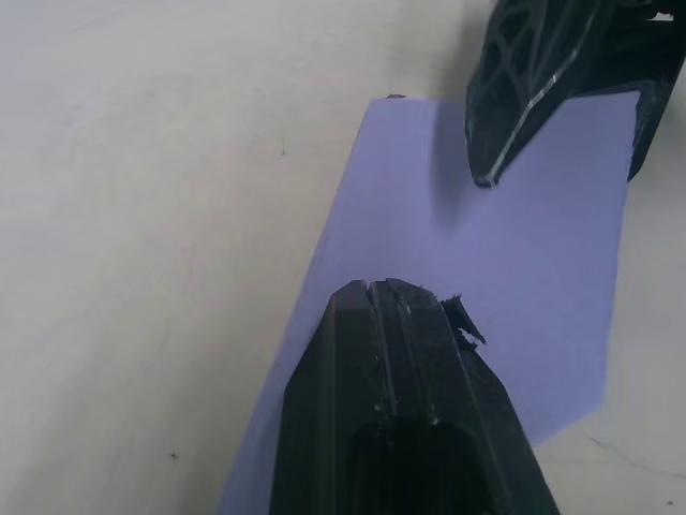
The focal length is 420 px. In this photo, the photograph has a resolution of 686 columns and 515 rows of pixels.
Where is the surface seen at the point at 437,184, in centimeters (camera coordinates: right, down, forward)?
(2.6, -2.0, 11.5)

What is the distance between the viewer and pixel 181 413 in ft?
0.328

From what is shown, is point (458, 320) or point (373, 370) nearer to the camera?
point (373, 370)

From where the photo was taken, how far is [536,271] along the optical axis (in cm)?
9.9

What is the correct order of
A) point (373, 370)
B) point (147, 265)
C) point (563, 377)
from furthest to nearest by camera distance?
point (147, 265), point (563, 377), point (373, 370)

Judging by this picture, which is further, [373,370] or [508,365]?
[508,365]

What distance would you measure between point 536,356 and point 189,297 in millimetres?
88

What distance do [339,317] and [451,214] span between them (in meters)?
0.051

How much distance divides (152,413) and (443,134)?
10.8 cm

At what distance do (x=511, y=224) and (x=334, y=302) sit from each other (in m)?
0.054

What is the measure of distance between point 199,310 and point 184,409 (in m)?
0.026

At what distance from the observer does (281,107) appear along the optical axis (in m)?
0.165

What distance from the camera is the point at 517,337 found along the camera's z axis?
9.0cm

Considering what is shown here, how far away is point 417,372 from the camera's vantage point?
6.0cm

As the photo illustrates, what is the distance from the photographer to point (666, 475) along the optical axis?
0.093m

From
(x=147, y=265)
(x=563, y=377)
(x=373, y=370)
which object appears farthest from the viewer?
(x=147, y=265)

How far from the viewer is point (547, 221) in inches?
4.12

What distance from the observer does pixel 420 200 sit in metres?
0.112

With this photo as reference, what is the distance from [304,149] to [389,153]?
0.039 meters

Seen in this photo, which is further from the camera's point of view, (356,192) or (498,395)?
(356,192)

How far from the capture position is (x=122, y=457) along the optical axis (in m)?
0.097

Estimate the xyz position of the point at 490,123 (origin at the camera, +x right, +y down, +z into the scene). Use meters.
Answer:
(0.032, -0.029, 0.093)

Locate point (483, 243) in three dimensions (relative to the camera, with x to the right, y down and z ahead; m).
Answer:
(0.035, -0.003, 0.104)
